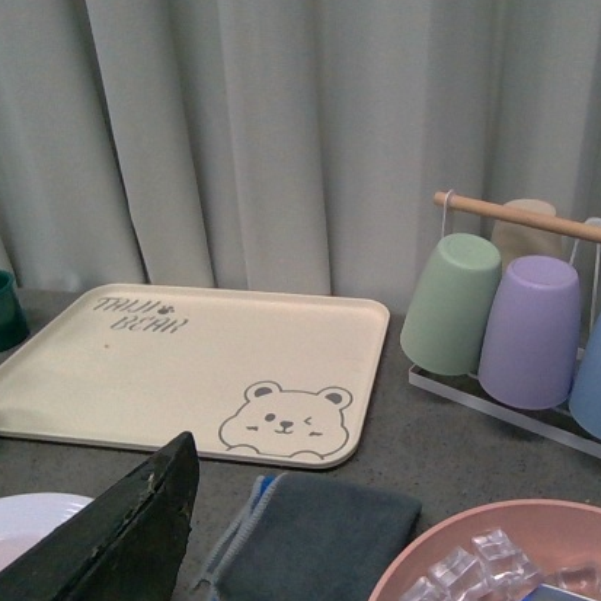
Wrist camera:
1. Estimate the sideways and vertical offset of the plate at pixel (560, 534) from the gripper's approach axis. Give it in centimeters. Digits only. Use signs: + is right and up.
[9.6, -20.0]
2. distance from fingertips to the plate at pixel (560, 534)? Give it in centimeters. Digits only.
26.5
